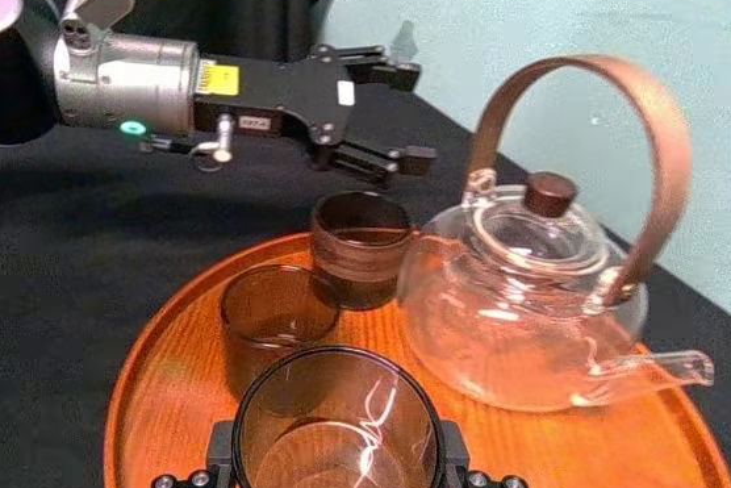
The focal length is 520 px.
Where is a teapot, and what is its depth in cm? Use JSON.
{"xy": [522, 304], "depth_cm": 27.4}
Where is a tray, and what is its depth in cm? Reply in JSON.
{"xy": [631, 482], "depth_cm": 27.4}
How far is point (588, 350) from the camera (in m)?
0.269
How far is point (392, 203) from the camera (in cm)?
37.4
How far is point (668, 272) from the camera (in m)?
0.431
